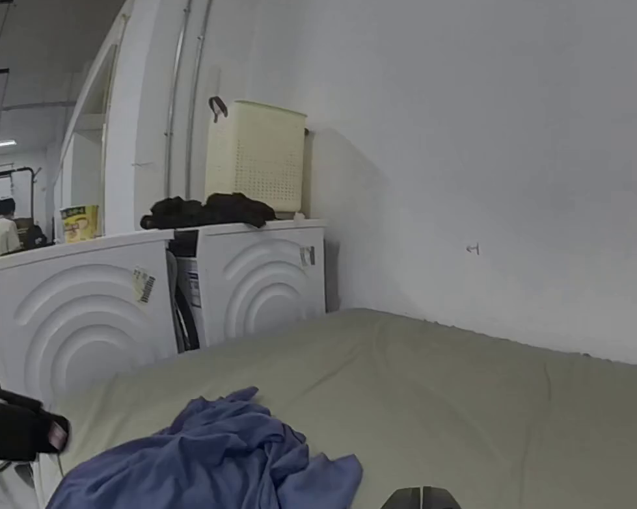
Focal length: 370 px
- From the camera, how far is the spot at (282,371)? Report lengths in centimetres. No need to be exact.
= 83
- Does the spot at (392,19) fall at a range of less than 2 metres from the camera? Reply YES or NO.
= YES.
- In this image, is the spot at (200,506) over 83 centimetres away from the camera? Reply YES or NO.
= NO.
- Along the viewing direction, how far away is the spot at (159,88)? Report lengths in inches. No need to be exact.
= 72
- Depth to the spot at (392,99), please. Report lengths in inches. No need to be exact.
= 56
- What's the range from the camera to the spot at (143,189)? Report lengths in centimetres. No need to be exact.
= 185
